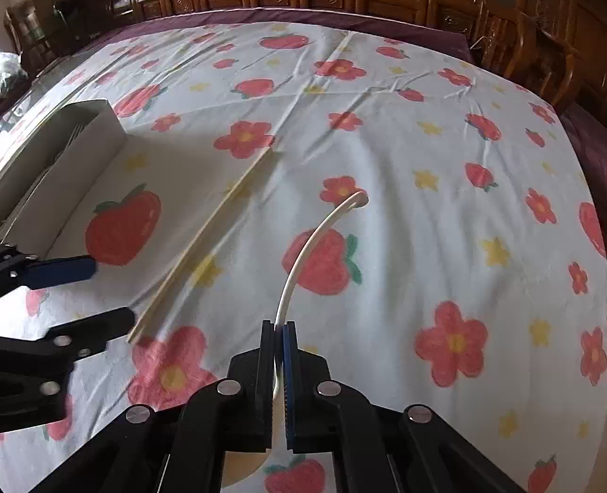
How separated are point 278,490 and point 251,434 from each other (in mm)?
108

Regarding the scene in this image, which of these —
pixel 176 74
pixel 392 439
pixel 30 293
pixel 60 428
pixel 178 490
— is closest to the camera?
pixel 178 490

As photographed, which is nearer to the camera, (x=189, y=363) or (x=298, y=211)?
(x=189, y=363)

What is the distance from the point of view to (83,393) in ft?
0.47

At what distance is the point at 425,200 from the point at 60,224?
334mm

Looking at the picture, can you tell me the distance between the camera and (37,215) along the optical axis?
0.586 feet

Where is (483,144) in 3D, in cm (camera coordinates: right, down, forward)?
(19.8, -11.2, 26.0)

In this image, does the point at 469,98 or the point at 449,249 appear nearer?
the point at 449,249

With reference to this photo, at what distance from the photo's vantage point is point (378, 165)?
237mm

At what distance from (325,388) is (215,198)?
0.595 ft

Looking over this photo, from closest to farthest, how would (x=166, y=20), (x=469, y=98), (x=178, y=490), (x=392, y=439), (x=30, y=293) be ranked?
(x=178, y=490) → (x=392, y=439) → (x=30, y=293) → (x=469, y=98) → (x=166, y=20)

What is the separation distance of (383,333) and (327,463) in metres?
0.09

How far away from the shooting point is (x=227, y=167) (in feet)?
0.78

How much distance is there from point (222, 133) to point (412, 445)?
28.3cm

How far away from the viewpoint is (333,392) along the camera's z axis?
0.07m

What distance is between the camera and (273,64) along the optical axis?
0.34 meters

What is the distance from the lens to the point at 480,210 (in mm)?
215

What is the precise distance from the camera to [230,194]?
0.22 m

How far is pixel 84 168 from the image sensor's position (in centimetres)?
22.2

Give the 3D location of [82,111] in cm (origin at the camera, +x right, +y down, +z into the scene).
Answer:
(-26.8, -17.5, 25.5)

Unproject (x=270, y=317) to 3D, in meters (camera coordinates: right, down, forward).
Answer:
(-0.020, 0.044, 0.175)

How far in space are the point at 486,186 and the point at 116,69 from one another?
62.9 cm
